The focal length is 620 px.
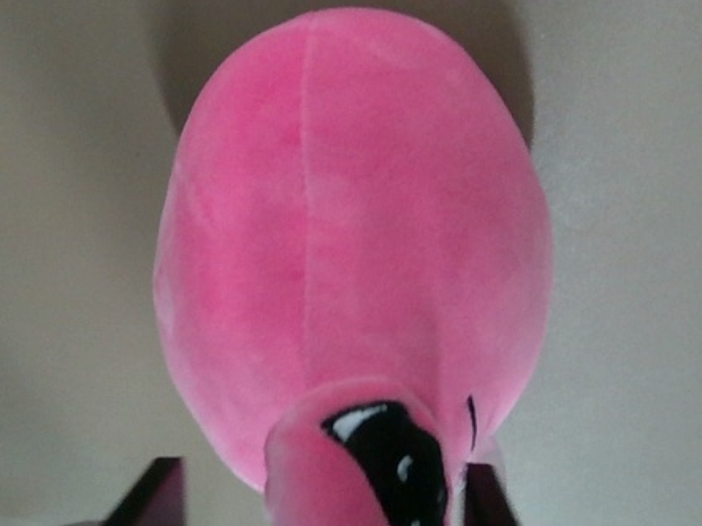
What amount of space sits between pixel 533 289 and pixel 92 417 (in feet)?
1.25

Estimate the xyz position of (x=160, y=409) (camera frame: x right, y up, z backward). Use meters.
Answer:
(-0.132, -0.102, -0.427)

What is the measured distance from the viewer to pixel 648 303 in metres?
0.29

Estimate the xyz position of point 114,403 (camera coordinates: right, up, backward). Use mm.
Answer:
(-166, -99, -432)

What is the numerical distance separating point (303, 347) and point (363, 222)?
0.03 meters

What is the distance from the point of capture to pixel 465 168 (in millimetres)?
159

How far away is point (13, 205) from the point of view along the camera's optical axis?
12.62 inches

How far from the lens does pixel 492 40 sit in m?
0.22

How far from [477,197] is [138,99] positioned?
171 mm

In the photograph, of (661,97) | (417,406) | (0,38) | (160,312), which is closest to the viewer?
(417,406)

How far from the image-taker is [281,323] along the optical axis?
0.15 meters

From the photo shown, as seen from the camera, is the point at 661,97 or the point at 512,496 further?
the point at 512,496

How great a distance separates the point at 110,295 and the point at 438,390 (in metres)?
0.26

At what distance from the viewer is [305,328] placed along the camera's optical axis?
14.3cm

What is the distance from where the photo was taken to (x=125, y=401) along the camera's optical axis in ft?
1.40

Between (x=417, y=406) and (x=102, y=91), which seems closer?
(x=417, y=406)

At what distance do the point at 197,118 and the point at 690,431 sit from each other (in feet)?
1.06

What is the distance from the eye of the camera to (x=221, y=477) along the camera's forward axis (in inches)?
18.88

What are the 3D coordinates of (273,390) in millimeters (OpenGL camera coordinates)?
(-19, -31, -150)

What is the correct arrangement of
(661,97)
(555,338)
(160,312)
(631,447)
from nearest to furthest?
(160,312)
(661,97)
(555,338)
(631,447)

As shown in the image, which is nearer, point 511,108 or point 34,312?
point 511,108

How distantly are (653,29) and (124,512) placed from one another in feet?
0.71

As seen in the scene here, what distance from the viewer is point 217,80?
178 mm
